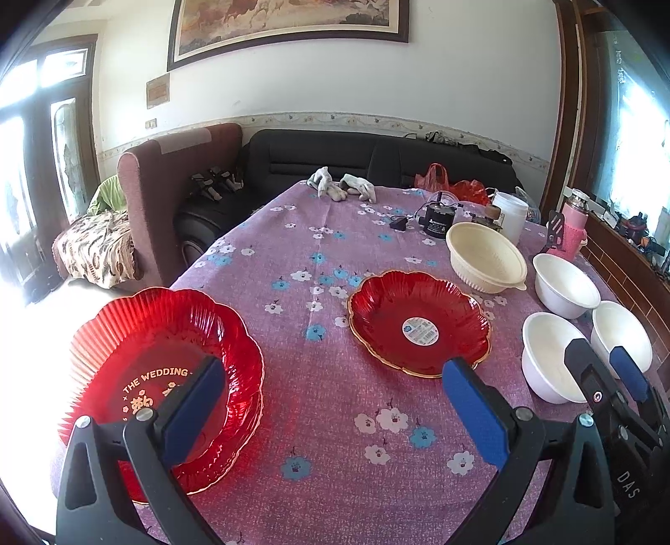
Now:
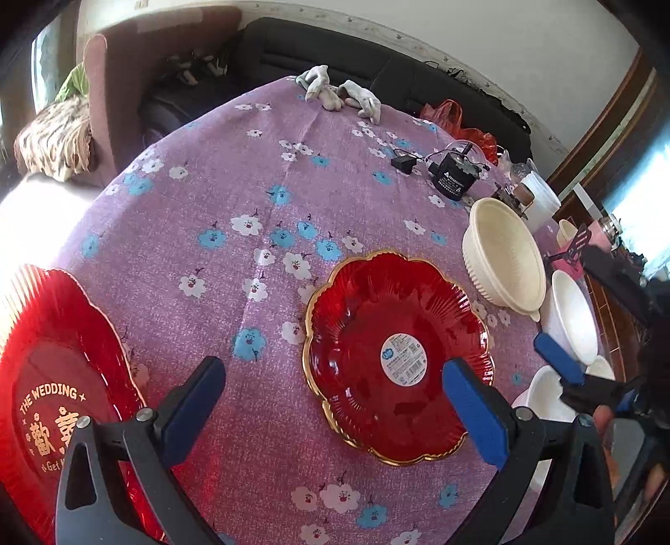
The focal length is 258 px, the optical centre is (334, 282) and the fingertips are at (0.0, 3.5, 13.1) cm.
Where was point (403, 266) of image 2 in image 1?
[405, 277]
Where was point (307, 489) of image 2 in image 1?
[366, 416]
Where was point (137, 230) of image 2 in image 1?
[228, 284]
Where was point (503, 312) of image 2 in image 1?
[499, 297]
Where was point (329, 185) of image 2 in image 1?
[349, 248]
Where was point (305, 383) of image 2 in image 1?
[354, 345]
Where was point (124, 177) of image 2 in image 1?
[207, 257]
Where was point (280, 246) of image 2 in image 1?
[325, 284]
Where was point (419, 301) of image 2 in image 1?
[423, 296]
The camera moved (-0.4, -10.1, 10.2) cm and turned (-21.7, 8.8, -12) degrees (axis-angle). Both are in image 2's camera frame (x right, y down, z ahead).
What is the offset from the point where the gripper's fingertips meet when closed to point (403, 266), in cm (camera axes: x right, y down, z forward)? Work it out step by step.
Match in image 1: (405, 277)
Lens distortion: small
Without the rotation = (405, 277) rotated by (21.7, -8.8, 12) degrees = (377, 188)
Disparity in y = 188 - 266 = -78 px
Pixels from centre = 188 - 282 = -94 px
Depth = (focal length × move down - pixels from centre × move ahead) / disparity = (258 × (-10.1) - (-94) × 10.2) / (-78) = (-2605.8 - (-958.8)) / (-78) = -1647 / (-78) = 21.1 cm
Right of the camera ≈ 5.8 cm
Down from the camera ≈ -1.4 cm
From the fingertips = (right, down, depth) - fingertips = (5.8, -1.4, 21.1) - (0.0, 3.5, 13.1) = (5.8, -4.9, 8.0) cm
Between the fingers? no
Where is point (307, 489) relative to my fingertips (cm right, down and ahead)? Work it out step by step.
Match in image 1: (366, 416)
Lens distortion: too large to triangulate
Depth by eye ≈ 12.6 cm
Right of the camera ≈ -1.7 cm
Down from the camera ≈ 13.3 cm
From the fingertips = (right, down, depth) - fingertips = (-1.7, 13.3, 12.6) - (0.0, 3.5, 13.1) = (-1.7, 9.8, -0.5) cm
Between the fingers? no
